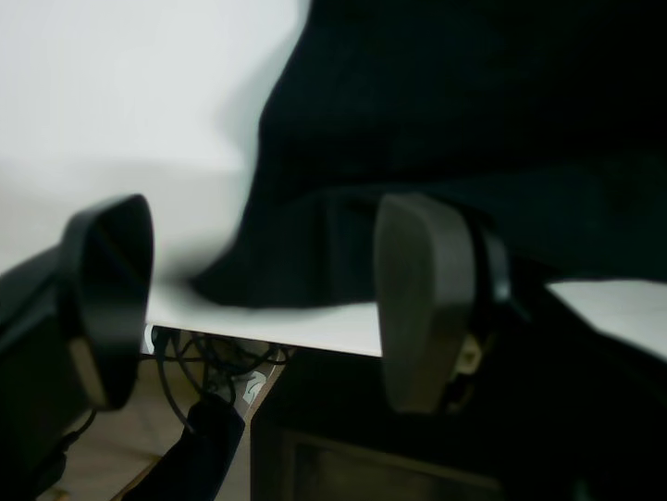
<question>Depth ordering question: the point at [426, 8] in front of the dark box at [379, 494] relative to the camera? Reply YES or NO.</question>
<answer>YES</answer>
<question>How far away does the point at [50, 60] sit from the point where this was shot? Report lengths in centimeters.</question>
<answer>The camera is 18.9 centimeters from the point at [50, 60].</answer>
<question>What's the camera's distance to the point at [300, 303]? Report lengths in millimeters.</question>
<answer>I'd say 196 millimeters.</answer>
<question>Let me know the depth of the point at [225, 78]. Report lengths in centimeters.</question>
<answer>It's roughly 18.0 centimeters from the lens.</answer>
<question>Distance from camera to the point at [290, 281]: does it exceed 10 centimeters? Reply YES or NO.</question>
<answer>YES</answer>
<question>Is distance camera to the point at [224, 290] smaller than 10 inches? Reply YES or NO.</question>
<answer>YES</answer>
